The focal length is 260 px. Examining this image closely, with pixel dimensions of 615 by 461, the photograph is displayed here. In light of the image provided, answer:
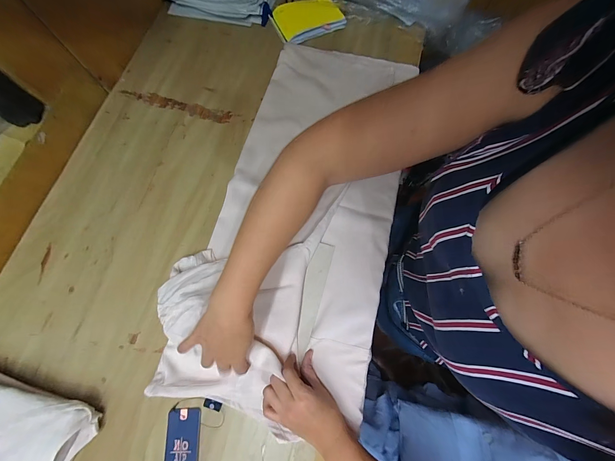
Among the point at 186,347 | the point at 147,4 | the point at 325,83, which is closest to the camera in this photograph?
the point at 186,347

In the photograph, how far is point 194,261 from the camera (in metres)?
0.411

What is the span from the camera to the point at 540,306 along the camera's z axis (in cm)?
17.7

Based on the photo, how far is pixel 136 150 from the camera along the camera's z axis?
50.3 cm

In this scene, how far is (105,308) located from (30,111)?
35.3 cm

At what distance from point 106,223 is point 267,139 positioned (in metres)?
0.319

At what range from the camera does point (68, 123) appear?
490 mm

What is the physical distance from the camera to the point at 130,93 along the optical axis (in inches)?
21.38

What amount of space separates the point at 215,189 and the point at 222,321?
26.7 centimetres

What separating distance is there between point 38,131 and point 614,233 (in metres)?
0.716

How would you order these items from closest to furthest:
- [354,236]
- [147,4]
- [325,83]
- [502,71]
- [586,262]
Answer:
1. [586,262]
2. [502,71]
3. [354,236]
4. [325,83]
5. [147,4]

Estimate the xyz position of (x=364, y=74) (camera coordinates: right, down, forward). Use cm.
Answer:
(11.6, -32.1, 53.8)

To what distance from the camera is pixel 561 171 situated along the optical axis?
0.164 meters

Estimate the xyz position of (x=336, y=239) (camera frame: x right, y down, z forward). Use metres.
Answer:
(0.049, 0.015, 0.435)

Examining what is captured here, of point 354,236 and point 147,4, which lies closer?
point 354,236

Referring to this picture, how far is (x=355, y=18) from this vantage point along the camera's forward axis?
1.888ft

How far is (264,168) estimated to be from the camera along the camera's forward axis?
469 mm

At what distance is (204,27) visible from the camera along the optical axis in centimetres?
59.0

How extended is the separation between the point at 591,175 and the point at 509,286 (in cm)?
8.8

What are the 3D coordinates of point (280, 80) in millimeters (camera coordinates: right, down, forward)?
(-54, -302, 529)

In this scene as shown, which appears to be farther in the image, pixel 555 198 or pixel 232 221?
pixel 232 221

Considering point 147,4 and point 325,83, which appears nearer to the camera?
point 325,83

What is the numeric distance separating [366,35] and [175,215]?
21.98 inches
